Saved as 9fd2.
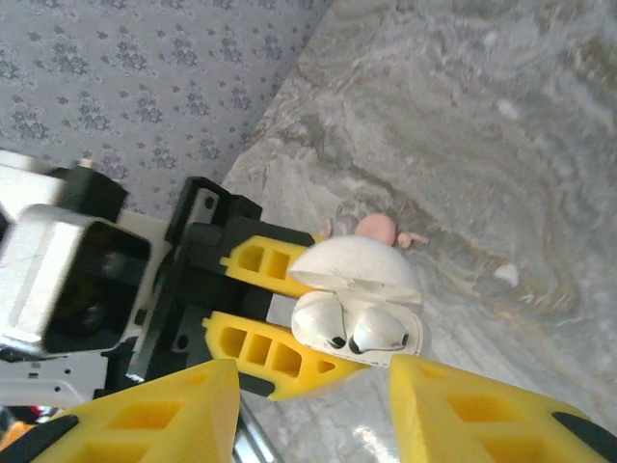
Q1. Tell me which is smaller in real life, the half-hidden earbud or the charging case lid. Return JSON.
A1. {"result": "half-hidden earbud"}

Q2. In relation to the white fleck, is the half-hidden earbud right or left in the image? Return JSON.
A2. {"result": "left"}

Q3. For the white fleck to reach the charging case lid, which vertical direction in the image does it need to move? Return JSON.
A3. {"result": "down"}

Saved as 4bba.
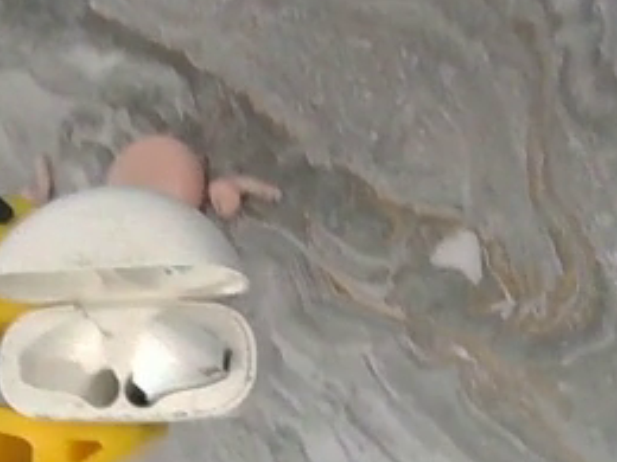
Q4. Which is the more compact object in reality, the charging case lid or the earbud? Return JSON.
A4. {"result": "earbud"}

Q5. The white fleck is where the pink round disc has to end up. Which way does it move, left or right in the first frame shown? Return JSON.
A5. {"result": "right"}

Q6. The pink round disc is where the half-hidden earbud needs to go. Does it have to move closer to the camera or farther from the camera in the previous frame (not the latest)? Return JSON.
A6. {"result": "farther"}

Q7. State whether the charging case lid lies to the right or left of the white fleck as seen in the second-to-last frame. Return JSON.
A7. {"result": "left"}

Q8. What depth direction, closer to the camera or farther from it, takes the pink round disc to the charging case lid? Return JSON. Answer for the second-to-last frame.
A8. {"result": "closer"}

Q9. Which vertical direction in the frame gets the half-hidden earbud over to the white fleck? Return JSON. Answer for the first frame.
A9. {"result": "up"}

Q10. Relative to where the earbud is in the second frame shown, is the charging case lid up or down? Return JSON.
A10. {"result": "up"}

